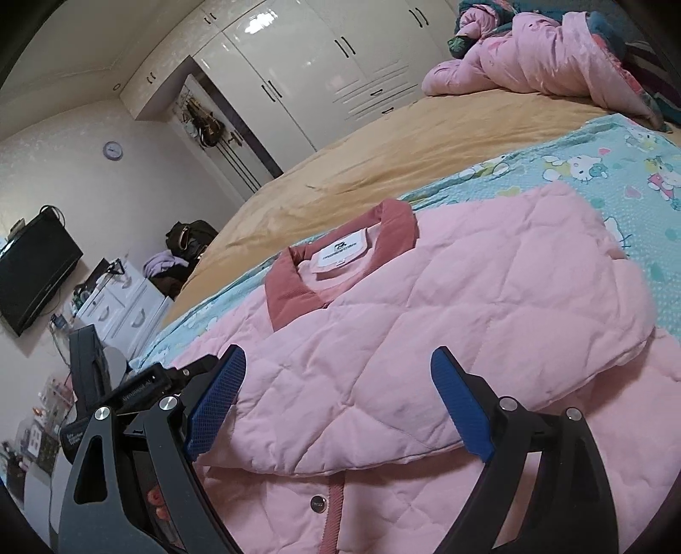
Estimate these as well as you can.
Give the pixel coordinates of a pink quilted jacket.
(x=426, y=341)
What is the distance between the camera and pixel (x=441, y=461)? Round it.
5 in.
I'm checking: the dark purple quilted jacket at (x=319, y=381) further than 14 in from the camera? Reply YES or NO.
No dark purple quilted jacket in view.
